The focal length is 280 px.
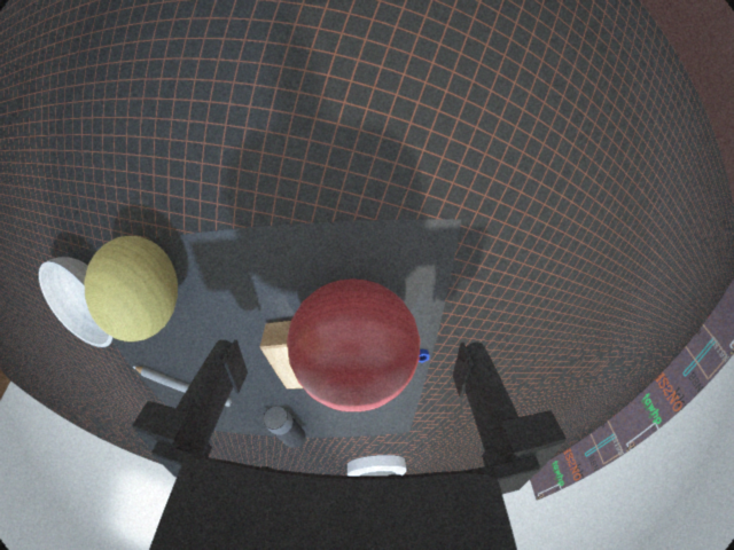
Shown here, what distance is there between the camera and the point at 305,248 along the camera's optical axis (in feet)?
0.466

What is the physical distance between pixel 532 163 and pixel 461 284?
83 millimetres

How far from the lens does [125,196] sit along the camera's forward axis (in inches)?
4.40

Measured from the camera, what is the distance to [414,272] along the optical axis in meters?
0.156

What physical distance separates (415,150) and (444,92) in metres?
0.030

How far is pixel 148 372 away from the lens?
0.196 metres

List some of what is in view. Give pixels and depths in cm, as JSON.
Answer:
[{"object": "pen", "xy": [168, 380], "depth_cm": 20.2}, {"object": "block", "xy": [279, 352], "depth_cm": 15.7}, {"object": "bowl", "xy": [70, 298], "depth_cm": 13.5}, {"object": "nut", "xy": [423, 355], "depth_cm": 20.1}, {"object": "battery", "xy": [283, 426], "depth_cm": 22.0}, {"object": "ball", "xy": [353, 345], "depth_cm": 10.6}]

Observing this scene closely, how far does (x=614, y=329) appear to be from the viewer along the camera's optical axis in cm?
22.2

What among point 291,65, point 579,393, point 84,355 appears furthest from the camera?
point 579,393

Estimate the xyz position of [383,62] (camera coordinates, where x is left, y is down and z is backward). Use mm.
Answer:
(-7, -87, -92)

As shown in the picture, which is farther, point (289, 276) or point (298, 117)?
point (289, 276)

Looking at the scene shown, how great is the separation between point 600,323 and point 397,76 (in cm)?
28.2

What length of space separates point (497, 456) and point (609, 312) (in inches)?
9.10

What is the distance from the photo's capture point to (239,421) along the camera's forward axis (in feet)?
0.854

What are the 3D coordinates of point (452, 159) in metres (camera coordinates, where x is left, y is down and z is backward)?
(-0.040, -0.054, -0.120)

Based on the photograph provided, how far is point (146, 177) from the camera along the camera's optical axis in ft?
0.356

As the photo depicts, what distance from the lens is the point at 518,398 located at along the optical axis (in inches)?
10.86

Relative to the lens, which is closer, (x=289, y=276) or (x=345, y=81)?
(x=345, y=81)
